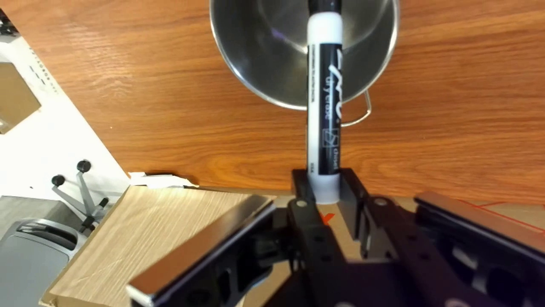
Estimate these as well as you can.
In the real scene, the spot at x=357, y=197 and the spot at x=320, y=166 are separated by 2.9 cm, point to point.
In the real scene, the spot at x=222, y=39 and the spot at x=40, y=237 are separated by 185.1 cm, point to point.
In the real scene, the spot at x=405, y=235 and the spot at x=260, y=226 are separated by 5.1 cm, point to point.
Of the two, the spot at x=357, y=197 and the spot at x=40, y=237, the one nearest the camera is the spot at x=357, y=197.
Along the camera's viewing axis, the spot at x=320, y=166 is 15.9 cm out.
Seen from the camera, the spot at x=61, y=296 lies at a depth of 32.7 cm.
